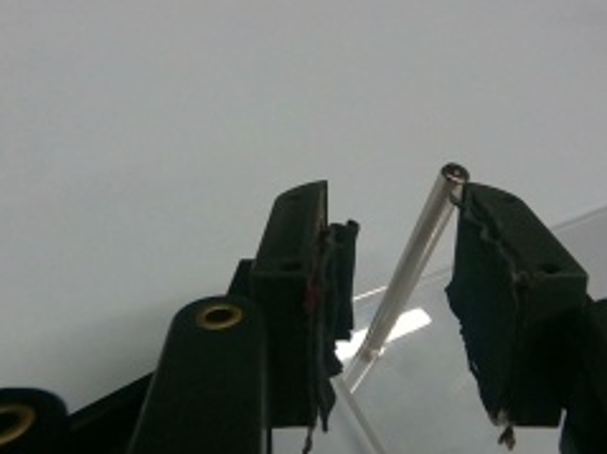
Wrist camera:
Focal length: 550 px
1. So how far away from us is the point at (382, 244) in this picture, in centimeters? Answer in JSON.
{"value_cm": 19}
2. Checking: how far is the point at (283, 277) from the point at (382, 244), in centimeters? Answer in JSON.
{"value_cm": 11}
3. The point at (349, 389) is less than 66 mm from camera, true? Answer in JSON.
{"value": false}
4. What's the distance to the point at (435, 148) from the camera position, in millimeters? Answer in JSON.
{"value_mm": 229}
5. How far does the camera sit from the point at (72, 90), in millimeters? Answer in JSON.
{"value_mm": 210}
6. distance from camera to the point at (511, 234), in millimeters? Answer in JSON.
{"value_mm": 82}
